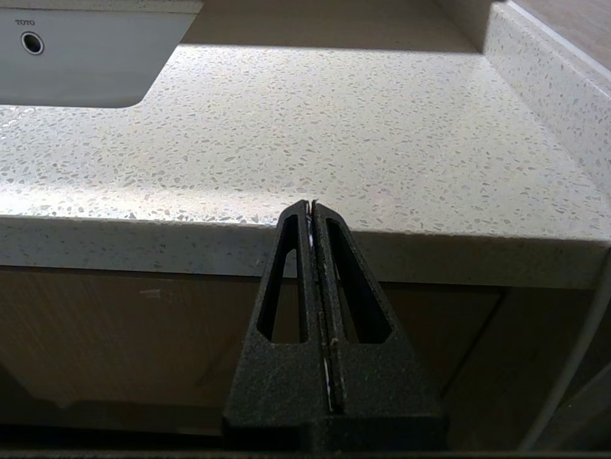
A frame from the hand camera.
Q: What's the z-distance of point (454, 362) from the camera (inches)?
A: Estimated at 11.3 in.
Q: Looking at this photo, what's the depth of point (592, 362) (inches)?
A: About 10.4 in.
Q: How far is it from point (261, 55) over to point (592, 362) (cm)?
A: The distance is about 35.0 cm.
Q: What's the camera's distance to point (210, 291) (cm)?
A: Estimated at 23.1 cm.
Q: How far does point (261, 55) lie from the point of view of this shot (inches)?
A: 15.0 in, roughly.
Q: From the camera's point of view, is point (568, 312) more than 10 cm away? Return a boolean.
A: true
